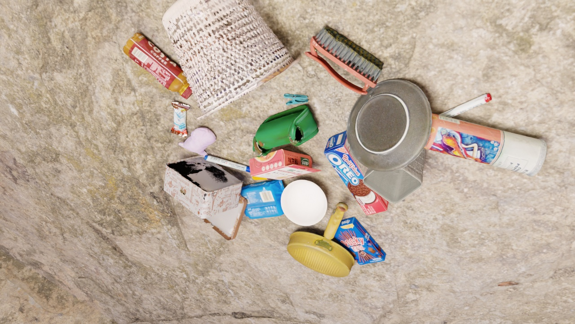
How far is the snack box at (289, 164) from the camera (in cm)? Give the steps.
Opposite edges: (250, 170), (312, 158)
Real size across the view ≈ 14.8 cm
Size in pixels = √((312 − 250)² + (170 − 158)²) = 63 px
Focal length ≈ 410 px
Distance = focal length × real size ÷ size in pixels = 410 × 14.8 ÷ 63 = 96.3 cm
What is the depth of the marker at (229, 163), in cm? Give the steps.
Opposite edges: (204, 156), (249, 169)
Real size across the view ≈ 12.5 cm
Size in pixels = √((249 − 204)² + (169 − 156)²) = 47 px
Distance = focal length × real size ÷ size in pixels = 410 × 12.5 ÷ 47 = 109.0 cm
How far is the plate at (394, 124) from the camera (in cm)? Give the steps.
Opposite edges: (389, 79), (388, 170)
Real size across the view ≈ 17.2 cm
Size in pixels = √((389 − 388)² + (170 − 79)²) = 91 px
Distance = focal length × real size ÷ size in pixels = 410 × 17.2 ÷ 91 = 77.5 cm
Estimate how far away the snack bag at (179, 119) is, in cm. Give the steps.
Opposite edges: (181, 102), (178, 135)
Real size across the view ≈ 8.4 cm
Size in pixels = √((181 − 178)² + (135 − 102)²) = 33 px
Distance = focal length × real size ÷ size in pixels = 410 × 8.4 ÷ 33 = 104.4 cm
